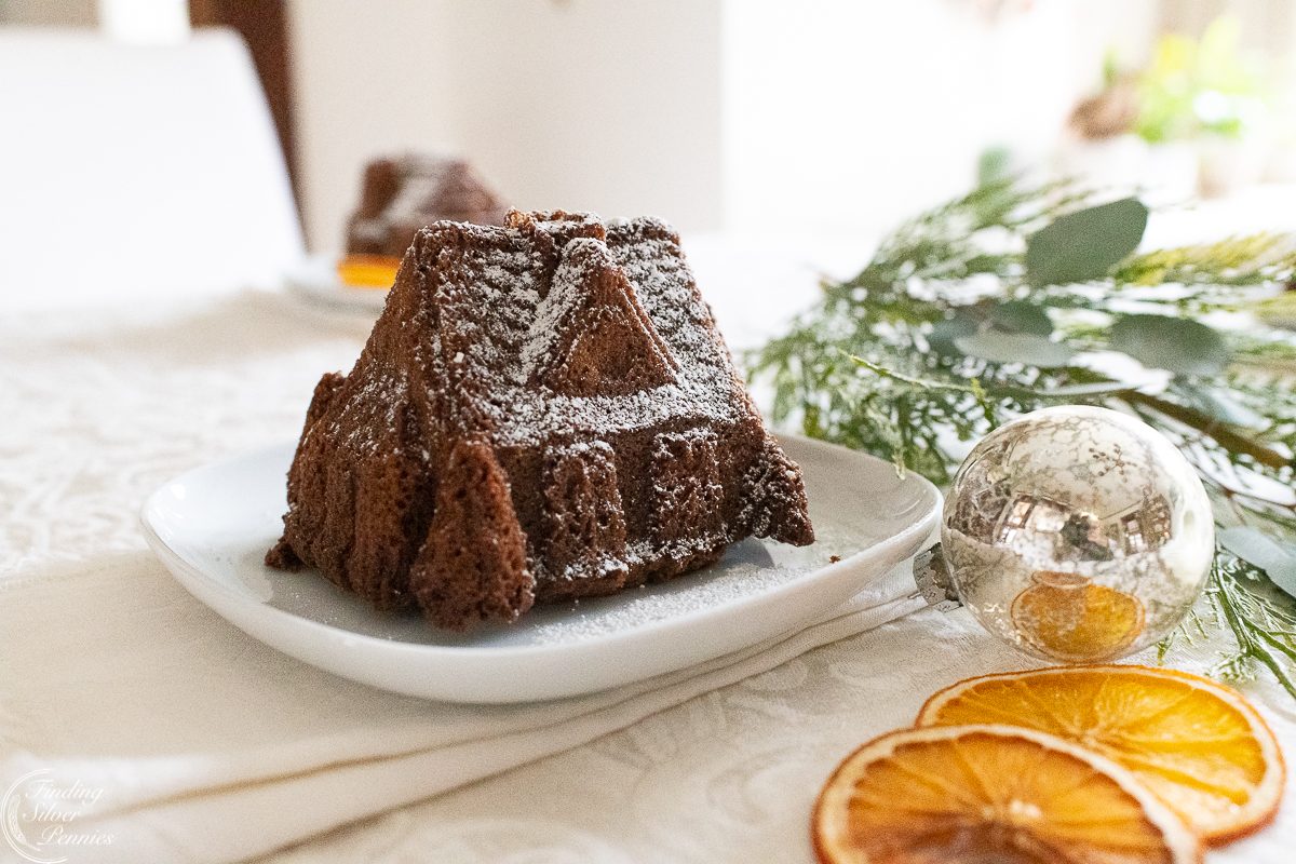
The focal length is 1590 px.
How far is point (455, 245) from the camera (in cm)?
38.5
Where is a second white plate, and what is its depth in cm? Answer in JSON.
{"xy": [543, 637], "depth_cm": 36.2}
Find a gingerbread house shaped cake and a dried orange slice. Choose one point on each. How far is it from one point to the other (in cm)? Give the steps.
Gingerbread house shaped cake: pixel (536, 429), depth ≈ 37.6 cm
Dried orange slice: pixel (1143, 733), depth ≈ 32.6 cm
Difference in the image plane ≈ 14.3 cm
Depth difference = 37.6 − 32.6 = 5.0 cm
Total distance = √(difference in the image plane² + depth difference²) = √(14.3² + 5.0²) = 15.1 cm
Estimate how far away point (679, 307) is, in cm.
42.1
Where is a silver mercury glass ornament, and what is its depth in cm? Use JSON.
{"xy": [1078, 535], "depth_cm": 34.7}
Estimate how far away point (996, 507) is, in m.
0.359
